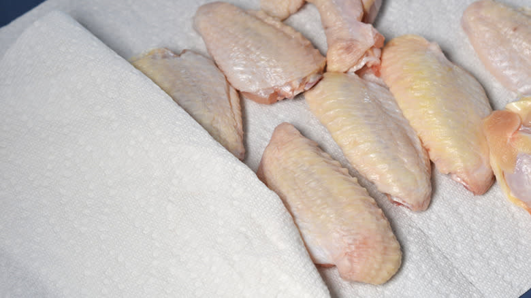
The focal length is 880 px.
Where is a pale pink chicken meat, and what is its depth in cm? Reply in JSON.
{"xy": [440, 109], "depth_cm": 45.8}
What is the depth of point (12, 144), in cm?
43.9
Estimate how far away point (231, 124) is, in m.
0.459
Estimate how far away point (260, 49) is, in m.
0.475
